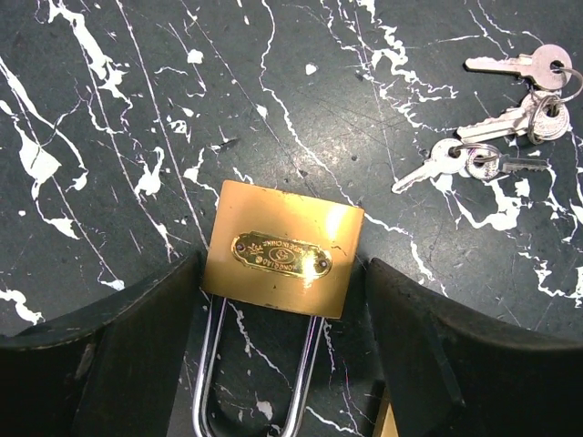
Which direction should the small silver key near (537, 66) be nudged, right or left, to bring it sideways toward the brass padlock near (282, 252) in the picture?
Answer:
Left
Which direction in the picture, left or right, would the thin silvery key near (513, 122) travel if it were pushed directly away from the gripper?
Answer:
Right
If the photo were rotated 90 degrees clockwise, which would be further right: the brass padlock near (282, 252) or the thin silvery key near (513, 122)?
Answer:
The thin silvery key
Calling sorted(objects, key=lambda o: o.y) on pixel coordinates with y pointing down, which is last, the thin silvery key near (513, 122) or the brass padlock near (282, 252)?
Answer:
The brass padlock
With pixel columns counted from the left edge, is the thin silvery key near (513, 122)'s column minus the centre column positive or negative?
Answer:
Positive
